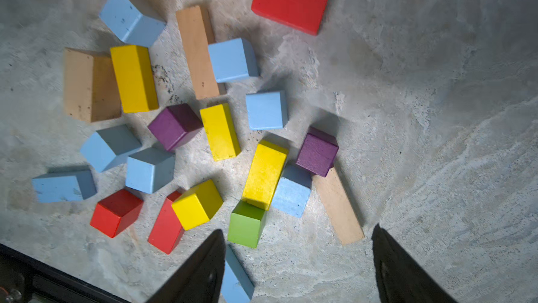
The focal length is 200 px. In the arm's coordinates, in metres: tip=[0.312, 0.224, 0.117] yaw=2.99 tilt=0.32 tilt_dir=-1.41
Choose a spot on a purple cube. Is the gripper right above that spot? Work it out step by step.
Purple cube: at (318, 151)
Where the gripper would land: (305, 170)
Offset right in the image ≈ 0.012 m
Offset up in the image ≈ 0.017 m
Image right, in the arm's axes = (cos(yaw), sin(yaw)) = (cos(2.99), sin(2.99)) = (-0.989, 0.151)
Image up, in the arm's axes = (-sin(yaw), cos(yaw)) = (-0.151, -0.989)
Move = offset right * image right + offset up * image up = 0.012 * (-0.989, 0.151) + 0.017 * (-0.151, -0.989) = (-0.014, -0.015) m
New position = tip + move = (0.312, 0.224) + (-0.014, -0.015) = (0.298, 0.209) m
Distance to move = sqrt((-0.014)^2 + (-0.015)^2) = 0.021 m
Lined up (within 0.02 m)? 0.021 >= 0.02, so no
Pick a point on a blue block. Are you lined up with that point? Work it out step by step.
Blue block: at (129, 16)
Where the gripper would land: (305, 170)
Offset right in the image ≈ -0.148 m
Offset up in the image ≈ 0.120 m
Image right, in the arm's axes = (cos(yaw), sin(yaw)) = (cos(2.99), sin(2.99)) = (-0.989, 0.151)
Image up, in the arm's axes = (-sin(yaw), cos(yaw)) = (-0.151, -0.989)
Move = offset right * image right + offset up * image up = -0.148 * (-0.989, 0.151) + 0.120 * (-0.151, -0.989) = (0.128, -0.141) m
New position = tip + move = (0.312, 0.224) + (0.128, -0.141) = (0.440, 0.083) m
Distance to move = sqrt(0.128^2 + (-0.141)^2) = 0.190 m
Lined up (within 0.02 m)? 0.190 >= 0.02, so no
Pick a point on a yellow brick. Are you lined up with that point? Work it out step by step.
Yellow brick: at (131, 62)
Where the gripper would land: (305, 170)
Offset right in the image ≈ -0.166 m
Offset up in the image ≈ 0.089 m
Image right, in the arm's axes = (cos(yaw), sin(yaw)) = (cos(2.99), sin(2.99)) = (-0.989, 0.151)
Image up, in the arm's axes = (-sin(yaw), cos(yaw)) = (-0.151, -0.989)
Move = offset right * image right + offset up * image up = -0.166 * (-0.989, 0.151) + 0.089 * (-0.151, -0.989) = (0.151, -0.113) m
New position = tip + move = (0.312, 0.224) + (0.151, -0.113) = (0.463, 0.111) m
Distance to move = sqrt(0.151^2 + (-0.113)^2) = 0.189 m
Lined up (within 0.02 m)? 0.189 >= 0.02, so no
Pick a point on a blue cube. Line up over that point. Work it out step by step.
Blue cube: at (111, 143)
Where the gripper would land: (305, 170)
Offset right in the image ≈ -0.189 m
Offset up in the image ≈ 0.016 m
Image right, in the arm's axes = (cos(yaw), sin(yaw)) = (cos(2.99), sin(2.99)) = (-0.989, 0.151)
Image up, in the arm's axes = (-sin(yaw), cos(yaw)) = (-0.151, -0.989)
Move = offset right * image right + offset up * image up = -0.189 * (-0.989, 0.151) + 0.016 * (-0.151, -0.989) = (0.185, -0.044) m
New position = tip + move = (0.312, 0.224) + (0.185, -0.044) = (0.497, 0.180) m
Distance to move = sqrt(0.185^2 + (-0.044)^2) = 0.190 m
Lined up to begin with (within 0.02 m)? 0.190 >= 0.02, so no
